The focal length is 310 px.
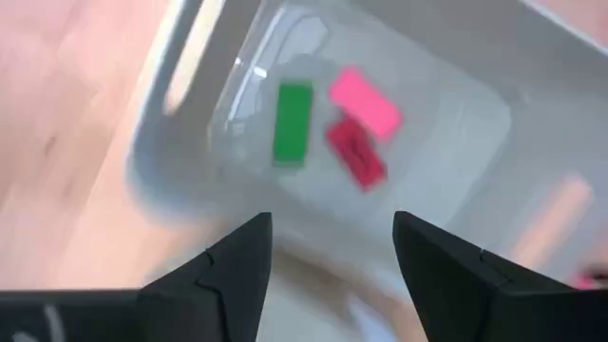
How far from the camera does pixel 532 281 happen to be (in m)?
0.060

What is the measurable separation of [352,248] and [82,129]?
19.4 centimetres

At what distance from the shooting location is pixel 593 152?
210 millimetres

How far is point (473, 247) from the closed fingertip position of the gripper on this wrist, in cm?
4.6

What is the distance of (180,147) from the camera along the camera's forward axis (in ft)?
0.646

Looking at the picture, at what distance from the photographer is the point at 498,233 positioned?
0.223 m

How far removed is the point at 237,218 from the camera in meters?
0.210

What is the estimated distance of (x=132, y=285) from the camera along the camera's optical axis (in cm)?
22.0

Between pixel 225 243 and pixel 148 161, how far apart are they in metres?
0.147

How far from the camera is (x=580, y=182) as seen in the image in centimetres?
21.6

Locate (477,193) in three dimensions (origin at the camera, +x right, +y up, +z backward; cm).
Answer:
(12.0, -1.4, -21.4)

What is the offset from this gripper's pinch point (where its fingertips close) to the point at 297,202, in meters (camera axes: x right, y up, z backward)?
(-0.016, 0.000, -0.098)

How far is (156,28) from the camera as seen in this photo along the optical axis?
0.179 metres

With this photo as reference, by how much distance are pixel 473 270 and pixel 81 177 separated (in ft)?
0.747

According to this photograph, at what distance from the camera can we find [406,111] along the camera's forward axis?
198mm

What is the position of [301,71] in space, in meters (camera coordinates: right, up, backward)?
(-0.003, 0.063, -0.188)

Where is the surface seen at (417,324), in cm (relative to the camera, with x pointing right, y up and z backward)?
(8.7, -11.8, -24.0)

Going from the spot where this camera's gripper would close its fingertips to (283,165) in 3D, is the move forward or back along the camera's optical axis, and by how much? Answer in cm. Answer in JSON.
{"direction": "forward", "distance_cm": 9.1}

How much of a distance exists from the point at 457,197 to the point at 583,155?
0.092m

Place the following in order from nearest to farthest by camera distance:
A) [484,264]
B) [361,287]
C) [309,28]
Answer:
1. [484,264]
2. [309,28]
3. [361,287]

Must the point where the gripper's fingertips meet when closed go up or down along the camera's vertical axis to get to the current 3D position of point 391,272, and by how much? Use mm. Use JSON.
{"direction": "down", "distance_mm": 53}

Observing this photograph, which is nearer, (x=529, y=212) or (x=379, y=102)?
(x=379, y=102)

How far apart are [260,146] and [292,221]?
5.5 cm

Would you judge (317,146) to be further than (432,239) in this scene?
Yes

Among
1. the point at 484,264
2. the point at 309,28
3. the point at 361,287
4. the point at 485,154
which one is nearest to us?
the point at 484,264

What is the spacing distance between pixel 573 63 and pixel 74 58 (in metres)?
0.310

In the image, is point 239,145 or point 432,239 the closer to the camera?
point 432,239
